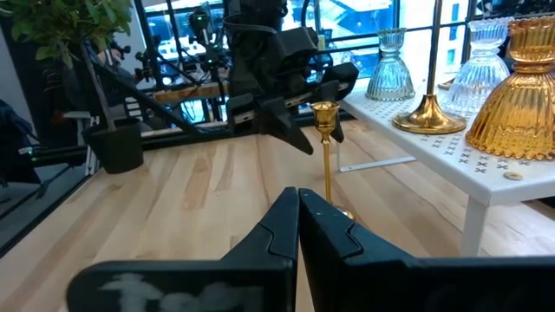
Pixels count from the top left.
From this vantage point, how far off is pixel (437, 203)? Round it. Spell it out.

Thirty-eight centimetres.

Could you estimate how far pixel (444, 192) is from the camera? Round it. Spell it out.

Forty centimetres.

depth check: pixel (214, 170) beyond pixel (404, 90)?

Yes.

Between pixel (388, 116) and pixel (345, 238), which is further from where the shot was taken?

Pixel (388, 116).

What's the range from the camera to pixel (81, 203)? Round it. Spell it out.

Fifty centimetres.

